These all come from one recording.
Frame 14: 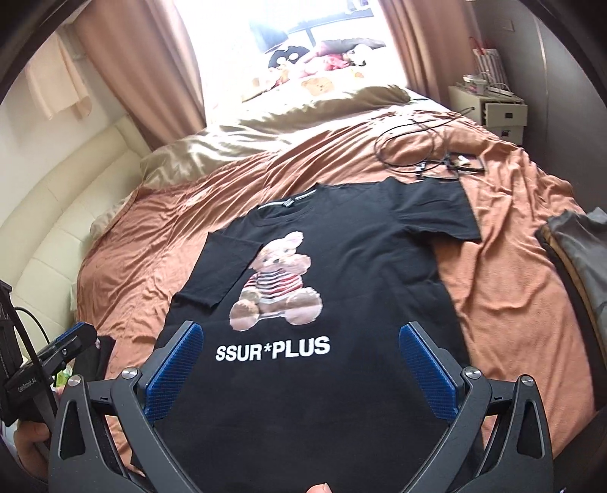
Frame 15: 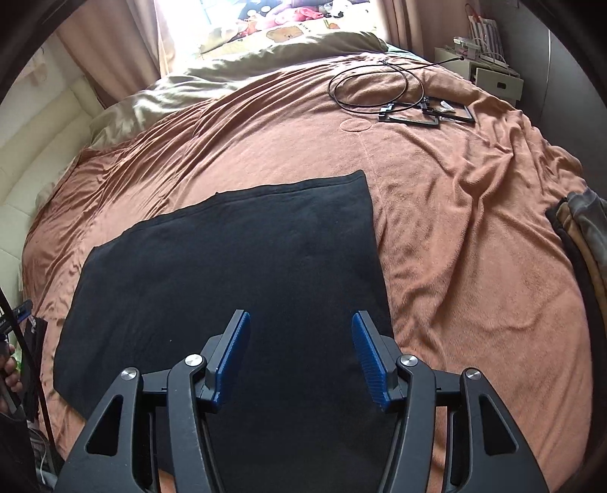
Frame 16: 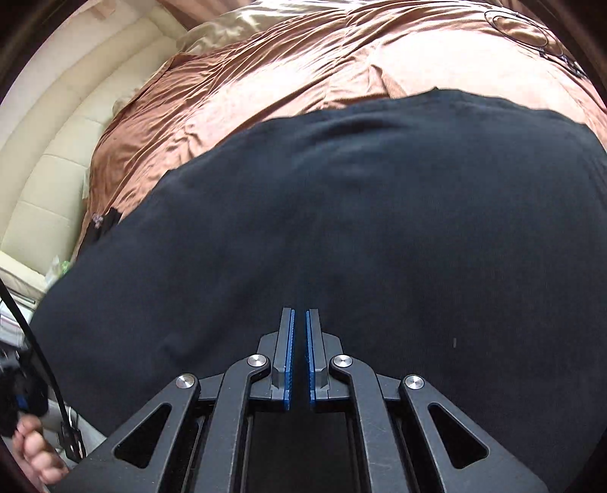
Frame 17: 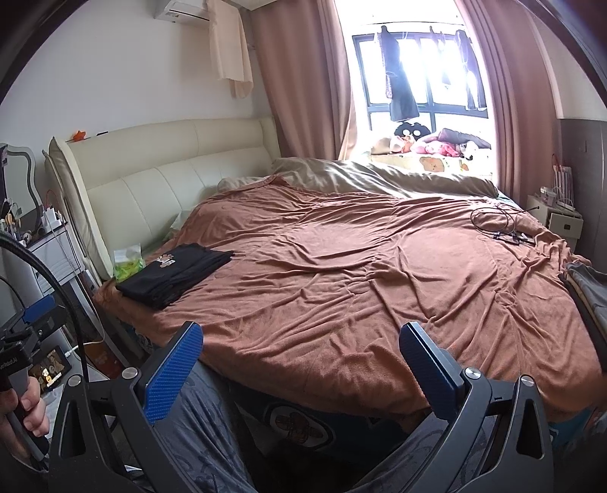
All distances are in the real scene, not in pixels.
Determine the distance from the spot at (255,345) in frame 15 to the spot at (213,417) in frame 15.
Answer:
8.1 centimeters
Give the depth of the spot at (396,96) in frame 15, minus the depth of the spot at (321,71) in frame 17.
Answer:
-105.6 centimeters
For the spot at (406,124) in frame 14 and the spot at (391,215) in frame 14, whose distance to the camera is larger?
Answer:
the spot at (406,124) in frame 14
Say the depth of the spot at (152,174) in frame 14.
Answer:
109.1 centimeters
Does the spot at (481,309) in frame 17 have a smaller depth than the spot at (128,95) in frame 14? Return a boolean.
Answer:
true
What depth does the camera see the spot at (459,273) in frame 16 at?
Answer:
10.8 centimeters
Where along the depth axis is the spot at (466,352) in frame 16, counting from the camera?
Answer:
9.5 centimeters
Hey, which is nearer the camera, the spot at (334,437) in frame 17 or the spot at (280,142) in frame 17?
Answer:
the spot at (334,437) in frame 17
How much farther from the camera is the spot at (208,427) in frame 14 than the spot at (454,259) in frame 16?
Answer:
15.9 centimeters
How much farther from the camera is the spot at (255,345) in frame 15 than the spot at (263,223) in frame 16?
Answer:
3.7 centimeters
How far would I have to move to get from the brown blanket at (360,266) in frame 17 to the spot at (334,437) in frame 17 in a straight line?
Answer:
37.2 centimeters
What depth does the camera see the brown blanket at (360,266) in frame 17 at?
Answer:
53.7 centimeters
